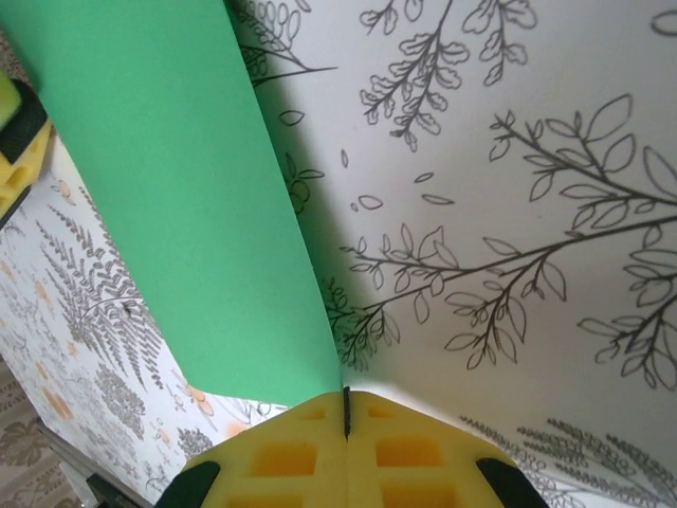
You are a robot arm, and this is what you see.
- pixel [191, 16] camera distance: 8.4 centimeters
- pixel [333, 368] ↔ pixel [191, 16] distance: 8.6 centimeters
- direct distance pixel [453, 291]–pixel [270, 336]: 5.9 centimeters
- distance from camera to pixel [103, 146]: 12.6 centimeters
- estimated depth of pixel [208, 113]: 9.4 centimeters
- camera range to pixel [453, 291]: 7.8 centimeters
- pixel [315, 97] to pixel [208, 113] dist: 3.0 centimeters
